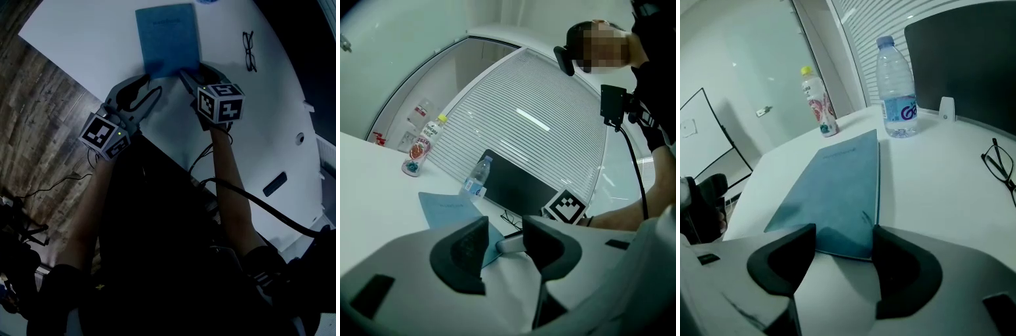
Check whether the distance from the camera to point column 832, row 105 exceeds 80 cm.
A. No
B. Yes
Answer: B
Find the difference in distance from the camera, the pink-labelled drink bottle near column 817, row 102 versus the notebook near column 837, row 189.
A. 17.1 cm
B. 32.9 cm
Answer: A
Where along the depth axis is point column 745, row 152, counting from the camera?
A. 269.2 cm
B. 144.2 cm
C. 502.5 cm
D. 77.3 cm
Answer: B
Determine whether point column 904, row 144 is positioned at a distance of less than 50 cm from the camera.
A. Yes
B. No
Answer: A
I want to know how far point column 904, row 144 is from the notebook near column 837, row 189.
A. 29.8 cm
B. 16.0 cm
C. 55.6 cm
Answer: B
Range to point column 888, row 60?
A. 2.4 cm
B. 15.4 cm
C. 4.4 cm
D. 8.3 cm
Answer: B
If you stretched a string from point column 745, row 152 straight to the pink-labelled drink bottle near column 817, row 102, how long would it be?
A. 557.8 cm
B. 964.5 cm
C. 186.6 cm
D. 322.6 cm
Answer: C
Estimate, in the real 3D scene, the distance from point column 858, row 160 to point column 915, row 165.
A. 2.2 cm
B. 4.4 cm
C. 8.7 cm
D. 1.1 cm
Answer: C
